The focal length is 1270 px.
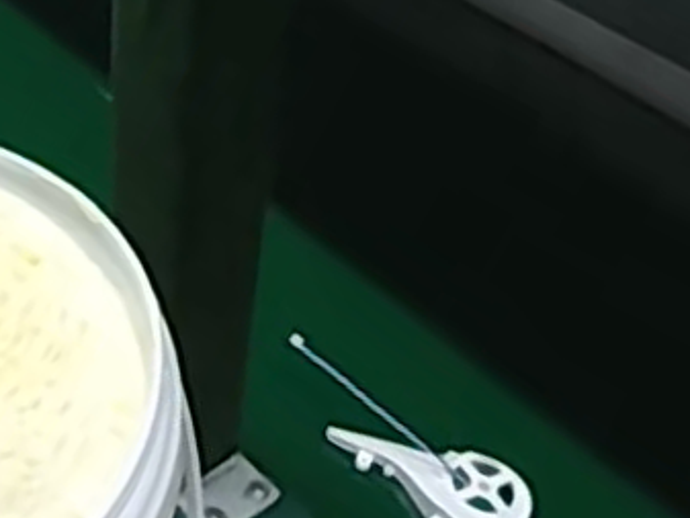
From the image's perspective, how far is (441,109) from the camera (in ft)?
3.721

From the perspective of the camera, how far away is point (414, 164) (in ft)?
3.814

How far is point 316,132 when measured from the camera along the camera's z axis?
1131mm

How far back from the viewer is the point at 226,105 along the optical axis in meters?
0.451

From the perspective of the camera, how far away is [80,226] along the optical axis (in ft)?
1.374

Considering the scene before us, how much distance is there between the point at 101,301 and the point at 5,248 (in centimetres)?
4.4

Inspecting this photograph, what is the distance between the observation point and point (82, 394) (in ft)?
1.268

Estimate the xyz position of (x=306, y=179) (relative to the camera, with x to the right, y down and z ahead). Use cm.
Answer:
(-3.6, -7.2, 115.1)

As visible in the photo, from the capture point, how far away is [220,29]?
414 mm

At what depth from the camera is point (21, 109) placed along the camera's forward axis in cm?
88.6

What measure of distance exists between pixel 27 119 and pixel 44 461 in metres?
0.563

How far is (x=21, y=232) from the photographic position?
16.67 inches

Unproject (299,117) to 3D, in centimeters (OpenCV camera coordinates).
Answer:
(-4.0, -12.5, 111.7)

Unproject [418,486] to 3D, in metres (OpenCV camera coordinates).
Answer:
(0.033, 0.103, 0.588)

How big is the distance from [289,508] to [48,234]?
0.681ft
